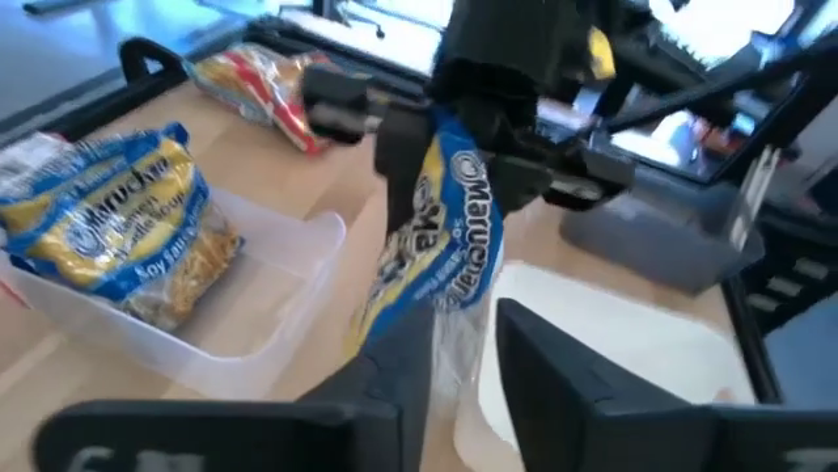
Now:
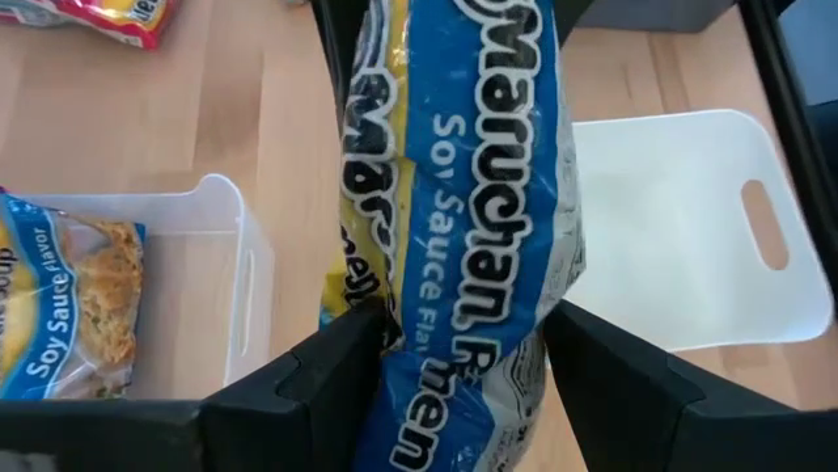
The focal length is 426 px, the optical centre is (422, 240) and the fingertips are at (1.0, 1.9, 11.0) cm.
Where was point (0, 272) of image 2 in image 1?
[171, 204]
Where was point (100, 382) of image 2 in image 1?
[157, 316]
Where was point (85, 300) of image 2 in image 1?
[190, 255]
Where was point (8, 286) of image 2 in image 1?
[166, 215]
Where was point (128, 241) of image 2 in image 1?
[233, 242]
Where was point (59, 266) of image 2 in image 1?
[194, 223]
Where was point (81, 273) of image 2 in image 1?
[201, 237]
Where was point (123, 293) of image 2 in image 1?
[210, 271]
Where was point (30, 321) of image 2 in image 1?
[159, 242]
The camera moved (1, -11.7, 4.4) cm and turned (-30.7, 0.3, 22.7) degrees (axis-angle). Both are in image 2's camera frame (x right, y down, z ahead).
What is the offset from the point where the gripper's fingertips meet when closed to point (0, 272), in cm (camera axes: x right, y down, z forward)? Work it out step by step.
Match in image 1: (171, 204)
Lens distortion: small
Without the rotation = (171, 204) rotated by (30.7, -0.3, -22.7) degrees = (90, 72)
Parallax in y = 72 − 272 = -200 px
Pixels from centre = 72 − 240 = -168 px
Depth = (focal length × move down − pixels from centre × move ahead) / parallax = (426 × (-11.7) − (-168) × 4.4) / (-200) = (-4984.2 − (-739.2)) / (-200) = -4245 / (-200) = 21.2 cm
Right of the camera ≈ -21.3 cm
Down from the camera ≈ 1.6 cm
Offset = (right, down, depth) − fingertips = (-21.3, 1.6, 21.2) − (1.0, 1.9, 11.0) = (-22.3, -0.3, 10.2) cm
Between the fingers? no
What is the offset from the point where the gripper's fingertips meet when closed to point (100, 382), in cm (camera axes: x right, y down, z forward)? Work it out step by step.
Match in image 1: (157, 316)
Lens distortion: small
Without the rotation = (157, 316) rotated by (30.7, -0.3, -22.7) degrees = (162, 187)
Parallax in y = 187 − 382 = -195 px
Pixels from centre = 187 − 240 = -53 px
Depth = (focal length × move down − pixels from centre × move ahead) / parallax = (426 × (-11.7) − (-53) × 4.4) / (-195) = (-4984.2 − (-233.2)) / (-195) = -4751 / (-195) = 24.4 cm
Right of the camera ≈ -18.8 cm
Down from the camera ≈ 8.2 cm
Offset = (right, down, depth) − fingertips = (-18.8, 8.2, 24.4) − (1.0, 1.9, 11.0) = (-19.8, 6.3, 13.4) cm
Between the fingers? no
